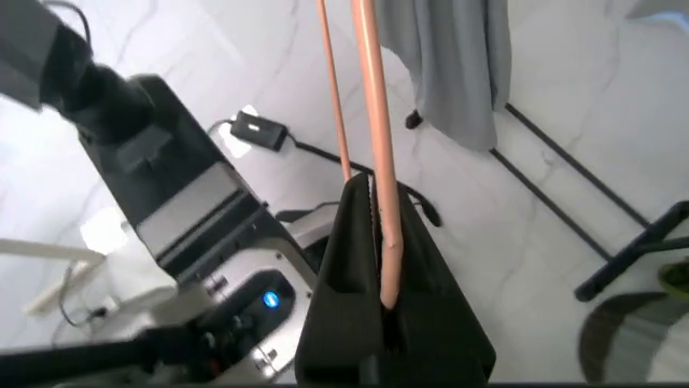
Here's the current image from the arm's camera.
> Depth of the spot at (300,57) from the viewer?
1.39 metres.
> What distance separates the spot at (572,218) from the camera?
1.02 metres.
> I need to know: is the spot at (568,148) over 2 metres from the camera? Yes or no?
No.
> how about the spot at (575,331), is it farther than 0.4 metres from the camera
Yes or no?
Yes.
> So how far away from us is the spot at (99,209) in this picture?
1.39 metres.
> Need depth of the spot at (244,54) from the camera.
1.44 metres.
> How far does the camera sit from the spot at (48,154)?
1.50 metres.
